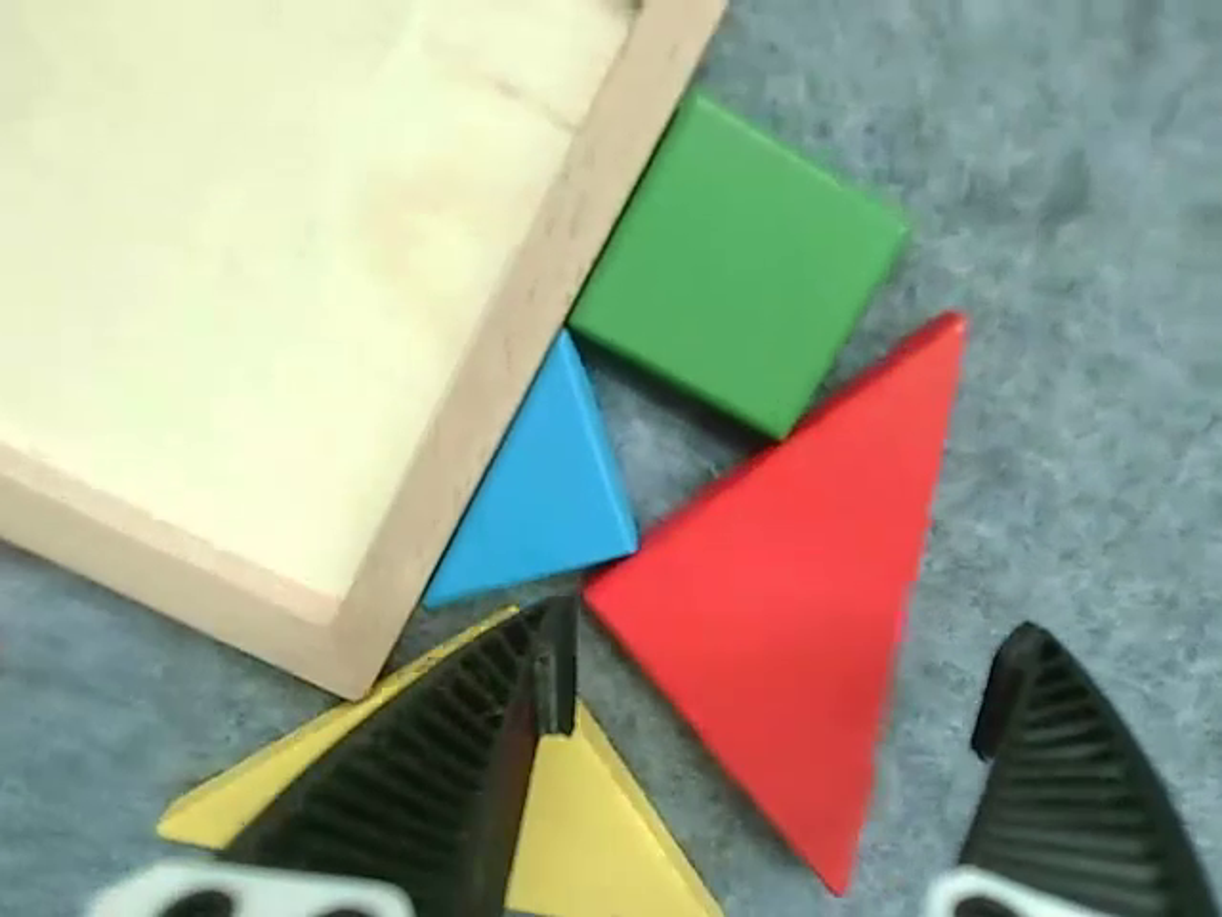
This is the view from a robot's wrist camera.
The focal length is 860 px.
### Once the photo is flipped top to bottom, which side of the frame holds the red triangle at column 802, row 574, right or left?
A. left
B. right
B. right

### If every pixel's x is replaced by the image width minus x, which side of the yellow triangle at column 573, row 822 does the red triangle at column 802, row 574 land on, left or right?
A. left
B. right
A. left

### If you removed whichever of the green square or the light blue triangle at column 535, row 497 is further right in the image, which would remain?
A. the light blue triangle
B. the green square
A. the light blue triangle

### Seen by the camera, which item is not farther left, the light blue triangle at column 535, row 497 or the green square?
A. the light blue triangle
B. the green square
B. the green square

